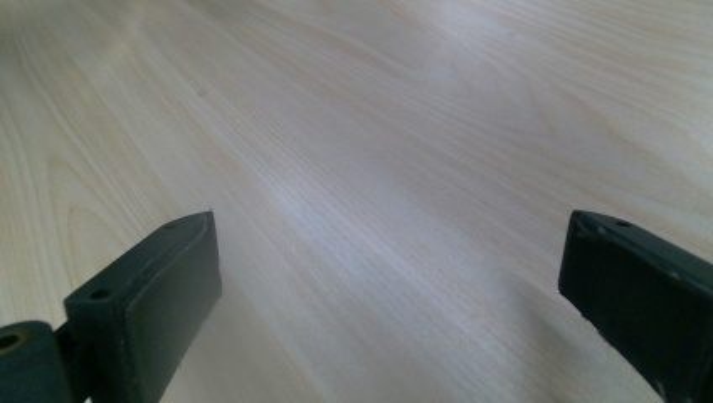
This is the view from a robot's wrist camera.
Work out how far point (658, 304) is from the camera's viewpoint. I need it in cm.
7
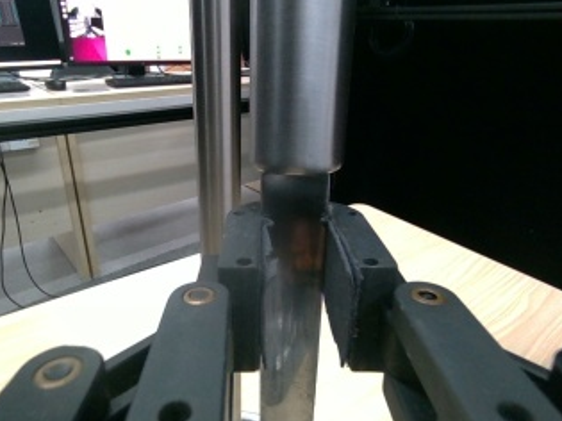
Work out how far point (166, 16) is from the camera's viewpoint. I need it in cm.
161
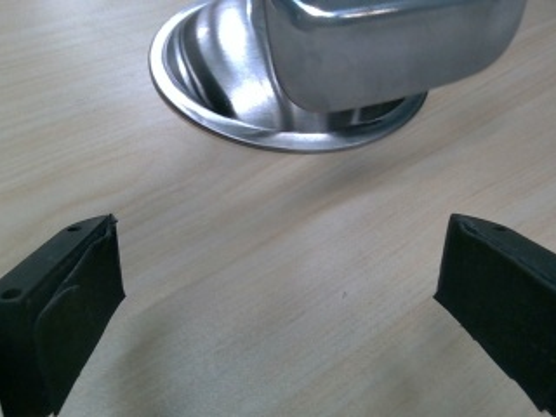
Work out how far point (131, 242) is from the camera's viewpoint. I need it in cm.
13
